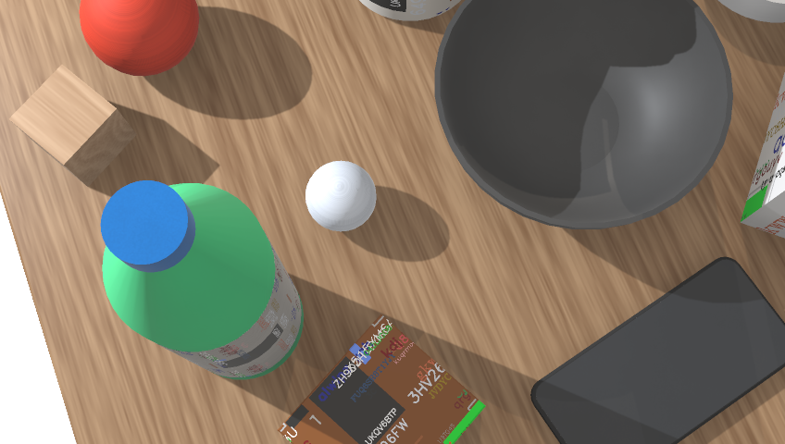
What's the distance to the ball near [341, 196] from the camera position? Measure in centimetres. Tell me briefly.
About 51.6 centimeters.
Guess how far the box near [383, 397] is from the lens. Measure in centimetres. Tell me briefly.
50.0 centimeters from the camera.
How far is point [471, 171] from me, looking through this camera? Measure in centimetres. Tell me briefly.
It's 49.7 centimeters away.
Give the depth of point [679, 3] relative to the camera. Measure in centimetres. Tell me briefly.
The depth is 52.7 centimeters.
